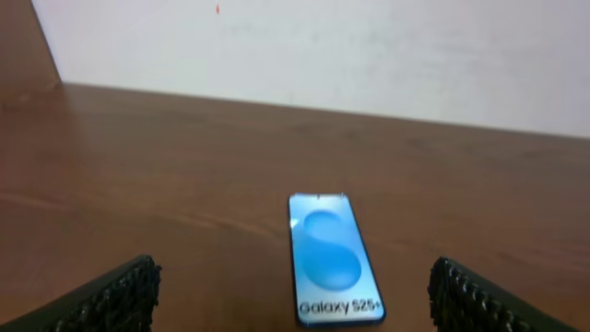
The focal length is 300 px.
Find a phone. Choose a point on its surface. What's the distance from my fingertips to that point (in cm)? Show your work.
Where the fingertips would meet: at (294, 272), depth ~ 9.5 cm
Phone: at (338, 300), depth ~ 25.5 cm
Ahead = object depth - fingertip depth = 25.5 - 9.5 = 16.0 cm
Right of the fingertips ~ 3.7 cm
Down from the fingertips ~ 8.1 cm
Distance = sqrt(ahead**2 + right**2 + down**2) = sqrt(16.0**2 + 3.7**2 + 8.1**2) = 18.3 cm
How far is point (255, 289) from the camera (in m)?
0.268
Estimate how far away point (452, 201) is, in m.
0.393
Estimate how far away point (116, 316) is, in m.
0.075
